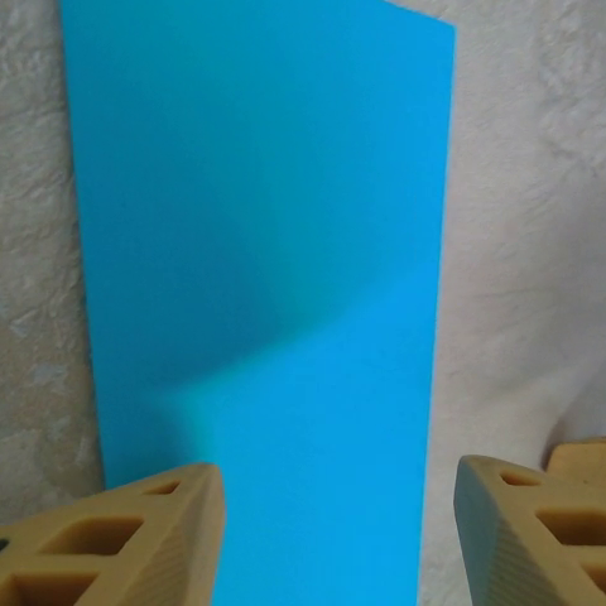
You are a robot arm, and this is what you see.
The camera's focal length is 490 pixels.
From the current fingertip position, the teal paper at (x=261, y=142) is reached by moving 0.015 meters left, 0.056 meters up and 0.037 meters forward.
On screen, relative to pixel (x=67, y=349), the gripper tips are lower.
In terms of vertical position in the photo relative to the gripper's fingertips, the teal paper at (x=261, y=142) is further up.
